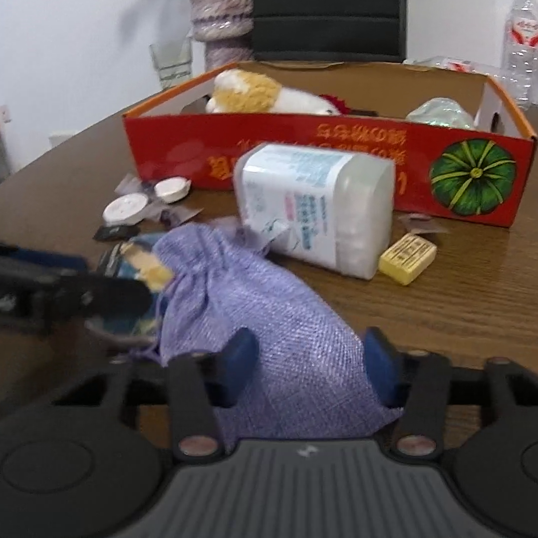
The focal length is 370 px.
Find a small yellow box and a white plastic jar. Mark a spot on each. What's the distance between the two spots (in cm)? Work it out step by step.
Small yellow box: pixel (408, 259), depth ≈ 21.2 cm
White plastic jar: pixel (318, 209), depth ≈ 19.3 cm
Gap across the image ≈ 5.9 cm
Depth gap = 21.2 - 19.3 = 1.9 cm
Total distance = √(gap across the image² + depth gap²) = √(5.9² + 1.9²) = 6.2 cm
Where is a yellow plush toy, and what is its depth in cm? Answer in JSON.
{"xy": [258, 92], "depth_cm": 29.5}
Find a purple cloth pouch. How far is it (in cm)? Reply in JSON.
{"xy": [258, 304], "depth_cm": 15.4}
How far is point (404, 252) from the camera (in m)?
0.217
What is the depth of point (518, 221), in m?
0.261
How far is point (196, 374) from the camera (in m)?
0.082
